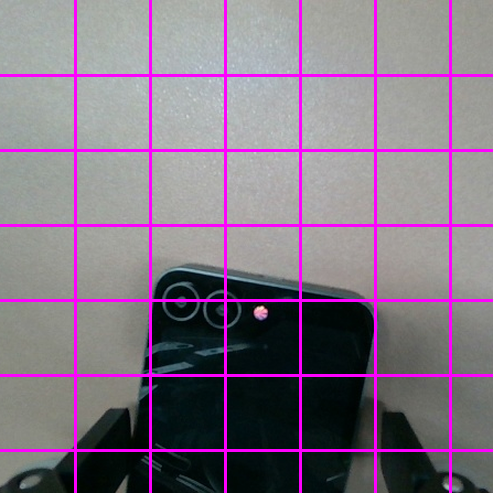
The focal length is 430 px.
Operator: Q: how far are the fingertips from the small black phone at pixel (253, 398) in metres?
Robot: 0.031
